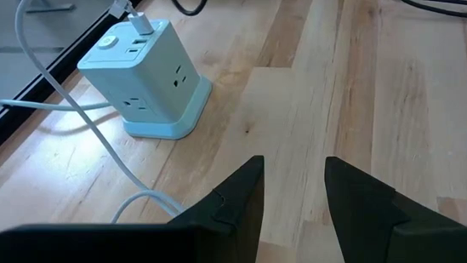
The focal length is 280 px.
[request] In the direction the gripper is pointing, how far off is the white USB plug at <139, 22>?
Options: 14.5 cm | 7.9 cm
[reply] 14.5 cm
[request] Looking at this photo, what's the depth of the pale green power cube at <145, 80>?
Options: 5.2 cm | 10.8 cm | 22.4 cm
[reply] 22.4 cm
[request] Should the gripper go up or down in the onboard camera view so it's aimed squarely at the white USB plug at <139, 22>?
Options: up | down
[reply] up
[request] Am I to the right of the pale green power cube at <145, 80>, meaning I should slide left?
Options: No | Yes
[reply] Yes
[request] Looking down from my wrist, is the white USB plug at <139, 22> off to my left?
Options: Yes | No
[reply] Yes
